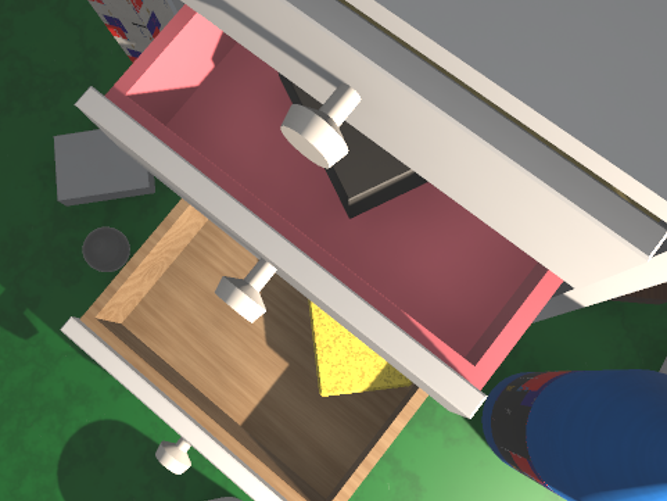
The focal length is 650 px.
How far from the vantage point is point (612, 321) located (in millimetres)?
596

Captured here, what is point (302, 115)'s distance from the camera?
0.234 meters

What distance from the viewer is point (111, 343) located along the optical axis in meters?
0.459

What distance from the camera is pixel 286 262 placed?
0.286 meters

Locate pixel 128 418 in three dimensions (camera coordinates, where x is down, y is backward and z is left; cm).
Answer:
(15.7, -59.5, 19.2)

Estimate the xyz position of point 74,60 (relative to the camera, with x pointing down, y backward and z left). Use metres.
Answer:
(-0.198, -0.667, 0.270)

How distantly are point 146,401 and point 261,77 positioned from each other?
0.757 ft

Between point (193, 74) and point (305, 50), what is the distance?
13.7 cm

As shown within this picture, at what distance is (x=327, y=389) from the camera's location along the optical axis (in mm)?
464

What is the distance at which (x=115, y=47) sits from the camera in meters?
0.668

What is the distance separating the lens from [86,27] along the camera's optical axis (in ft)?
2.211

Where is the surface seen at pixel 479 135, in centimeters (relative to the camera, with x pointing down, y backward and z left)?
(-3.7, -20.9, -4.6)

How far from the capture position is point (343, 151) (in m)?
0.242

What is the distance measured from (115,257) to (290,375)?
0.210m

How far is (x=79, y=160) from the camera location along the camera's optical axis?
62.3 cm
